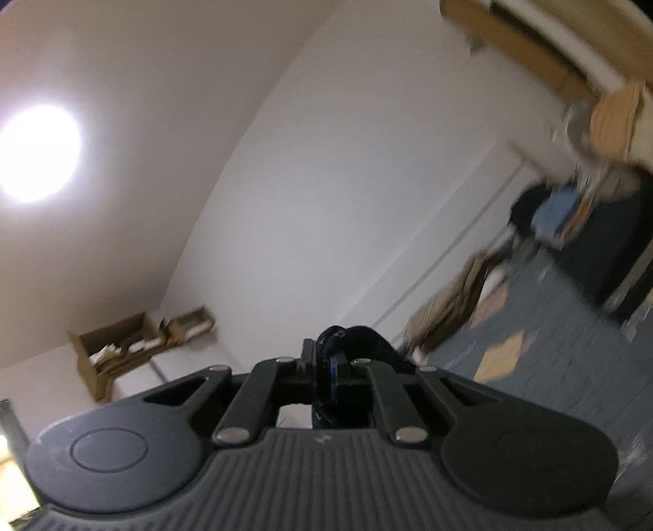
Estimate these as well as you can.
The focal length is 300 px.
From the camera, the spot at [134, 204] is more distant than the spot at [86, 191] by 1.4 feet.
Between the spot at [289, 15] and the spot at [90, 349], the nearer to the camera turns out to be the spot at [289, 15].
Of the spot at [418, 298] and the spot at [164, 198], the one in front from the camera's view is the spot at [418, 298].
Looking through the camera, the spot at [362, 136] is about 6.1 feet away.
